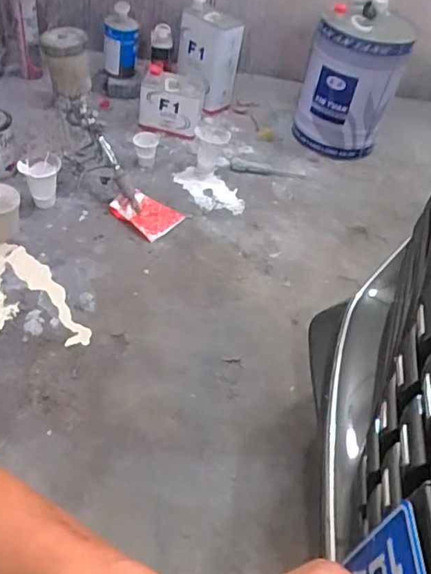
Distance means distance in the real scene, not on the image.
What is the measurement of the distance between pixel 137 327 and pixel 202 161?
589 mm

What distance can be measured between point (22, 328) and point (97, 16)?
3.499ft

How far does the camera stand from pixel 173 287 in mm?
1193

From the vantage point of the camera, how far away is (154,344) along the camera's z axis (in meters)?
1.076

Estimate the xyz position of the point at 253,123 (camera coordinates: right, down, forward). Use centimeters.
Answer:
(13.0, -55.8, 182.9)

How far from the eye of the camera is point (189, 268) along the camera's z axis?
4.108 feet

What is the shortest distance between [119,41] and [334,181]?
0.762m

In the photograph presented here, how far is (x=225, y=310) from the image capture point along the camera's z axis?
117.8 centimetres

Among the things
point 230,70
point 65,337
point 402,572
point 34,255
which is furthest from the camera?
point 230,70

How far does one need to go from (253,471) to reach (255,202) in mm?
780

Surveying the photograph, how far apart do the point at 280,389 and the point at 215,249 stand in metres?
0.417

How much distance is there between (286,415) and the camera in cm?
99.5

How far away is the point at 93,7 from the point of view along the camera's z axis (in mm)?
1612

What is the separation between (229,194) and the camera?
147.1 centimetres

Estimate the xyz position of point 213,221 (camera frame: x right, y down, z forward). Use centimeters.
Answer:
(-0.4, -17.0, 138.6)

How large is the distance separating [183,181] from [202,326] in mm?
504

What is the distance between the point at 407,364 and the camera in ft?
1.628

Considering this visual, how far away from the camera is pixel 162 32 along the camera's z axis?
157.8cm

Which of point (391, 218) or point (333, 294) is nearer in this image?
point (333, 294)

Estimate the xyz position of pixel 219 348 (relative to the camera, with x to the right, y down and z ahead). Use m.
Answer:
(0.009, 0.124, 1.097)

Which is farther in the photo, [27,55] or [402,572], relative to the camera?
[27,55]

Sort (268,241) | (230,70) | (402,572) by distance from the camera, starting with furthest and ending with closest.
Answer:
(230,70) > (268,241) > (402,572)

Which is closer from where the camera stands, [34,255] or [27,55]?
[34,255]
